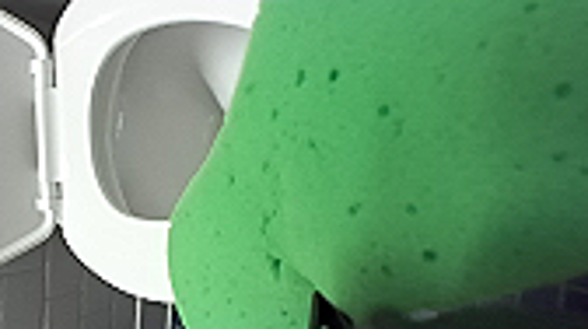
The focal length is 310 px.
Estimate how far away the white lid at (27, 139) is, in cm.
40.4
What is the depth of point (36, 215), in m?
0.406
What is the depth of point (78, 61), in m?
0.382
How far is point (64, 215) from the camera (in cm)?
40.8
